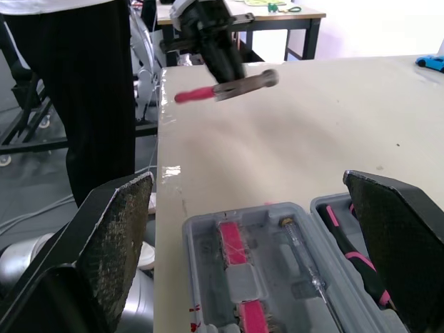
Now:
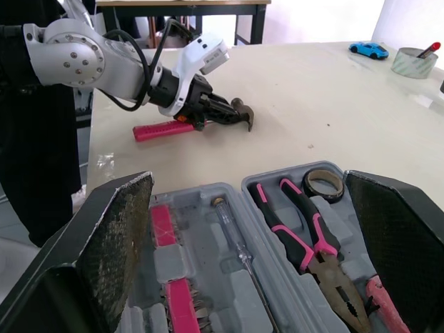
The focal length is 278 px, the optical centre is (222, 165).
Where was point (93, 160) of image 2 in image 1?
[161, 173]
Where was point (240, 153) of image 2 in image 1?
[305, 173]
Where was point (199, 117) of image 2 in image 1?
moved
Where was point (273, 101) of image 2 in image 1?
[335, 118]
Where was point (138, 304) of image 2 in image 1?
[212, 322]
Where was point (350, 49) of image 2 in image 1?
[417, 63]
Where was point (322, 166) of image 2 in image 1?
hidden
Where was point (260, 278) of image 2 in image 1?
[337, 308]
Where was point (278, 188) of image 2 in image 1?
[347, 211]
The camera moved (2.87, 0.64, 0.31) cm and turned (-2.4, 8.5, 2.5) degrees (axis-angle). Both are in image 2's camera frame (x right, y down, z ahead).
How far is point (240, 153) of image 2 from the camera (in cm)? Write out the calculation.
In image 1: (305, 173)
Lens distortion: small
With the camera's turn undone = (305, 173) rotated by (2.4, -8.5, -2.5) degrees = (262, 159)
Parallax in x = 262 - 240 = 22 px
Pixels from centre = 262 - 222 = 40 px
Depth = (focal length * move right - pixels from centre * move ahead) / parallax = (278 * 2.87 - 40 * 0.31) / 22 = (797.86 - 12.4) / 22 = 785.46 / 22 = 35.7 cm
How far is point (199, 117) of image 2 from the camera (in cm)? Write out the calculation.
In image 1: it moved, so can't triangulate
Depth ~ 38.0 cm
